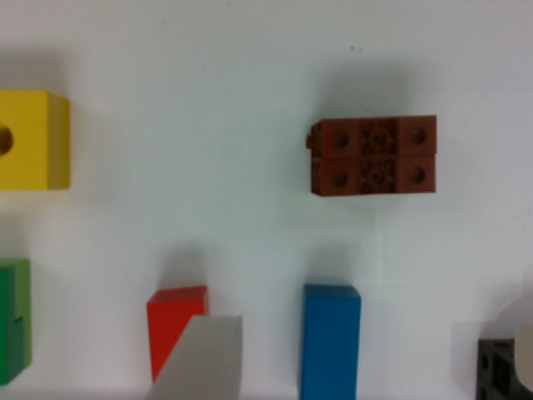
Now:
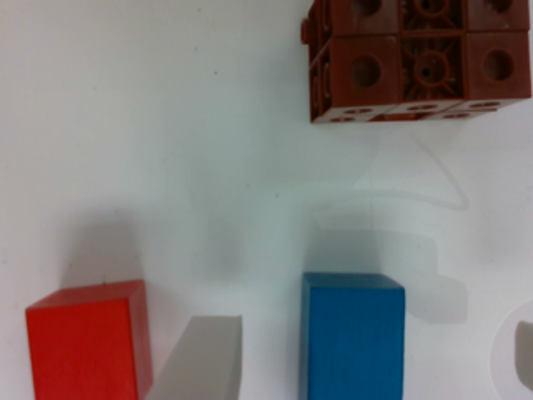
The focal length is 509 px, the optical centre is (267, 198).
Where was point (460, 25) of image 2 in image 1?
[395, 152]
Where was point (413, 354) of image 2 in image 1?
[371, 336]
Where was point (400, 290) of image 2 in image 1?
[358, 299]
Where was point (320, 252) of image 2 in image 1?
[315, 272]
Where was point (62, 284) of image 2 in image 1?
[159, 287]
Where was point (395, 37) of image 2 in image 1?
[357, 159]
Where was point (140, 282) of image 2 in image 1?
[205, 287]
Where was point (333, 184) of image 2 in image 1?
[324, 230]
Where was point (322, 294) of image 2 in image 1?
[313, 300]
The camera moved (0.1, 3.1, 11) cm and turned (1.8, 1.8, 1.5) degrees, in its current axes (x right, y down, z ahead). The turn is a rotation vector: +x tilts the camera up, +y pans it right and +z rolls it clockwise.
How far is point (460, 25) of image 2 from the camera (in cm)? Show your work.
In image 1: (395, 152)
Lens distortion: small
With the camera's turn undone = (395, 152) rotated by (-1.8, -1.8, -1.5) degrees = (377, 165)
Shift in y = 165 − 25 = 140 px
Pixels from centre = 165 − 198 = -33 px
Depth = (focal length × move down − pixels from centre × move ahead) ÷ shift = (509 × 3.1 − (-33) × 11) ÷ 140 = (1577.9 − (-363)) ÷ 140 = 1940.9 ÷ 140 = 13.9 cm
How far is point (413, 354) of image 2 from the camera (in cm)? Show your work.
In image 1: (371, 336)
Lens distortion: small
With the camera's turn undone = (371, 336) rotated by (-1.8, -1.8, -1.5) degrees = (359, 350)
Shift in x = 359 − 413 = -54 px
Pixels from centre = 359 − 267 = 92 px
Depth = (focal length × move right − pixels from centre × move ahead) ÷ shift = (509 × 0.1 − 92 × 11) ÷ (-54) = (50.9 − 1012) ÷ (-54) = -961.1 ÷ (-54) = 17.8 cm
